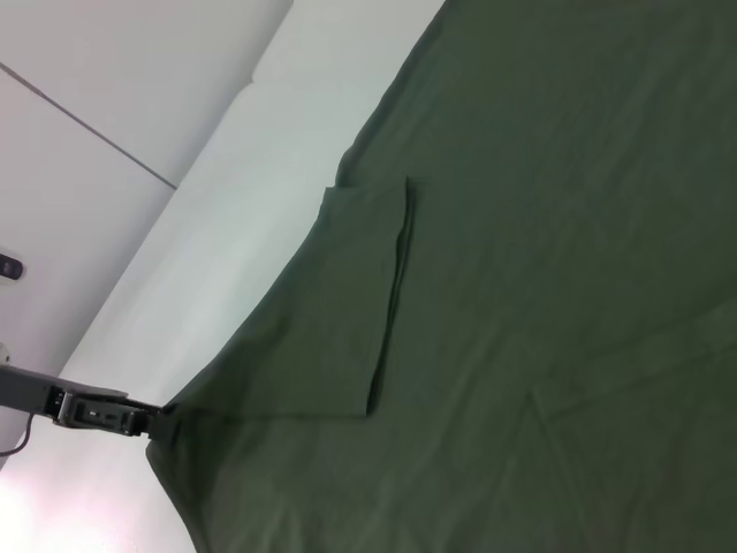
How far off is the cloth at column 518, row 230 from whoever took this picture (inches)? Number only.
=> 16.4
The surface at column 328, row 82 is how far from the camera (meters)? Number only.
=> 0.706
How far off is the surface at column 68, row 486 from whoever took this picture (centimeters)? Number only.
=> 65.0
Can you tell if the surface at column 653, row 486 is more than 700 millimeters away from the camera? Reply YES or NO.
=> NO
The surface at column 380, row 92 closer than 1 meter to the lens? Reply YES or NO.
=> YES
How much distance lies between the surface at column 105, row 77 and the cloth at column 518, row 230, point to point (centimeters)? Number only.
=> 58.2
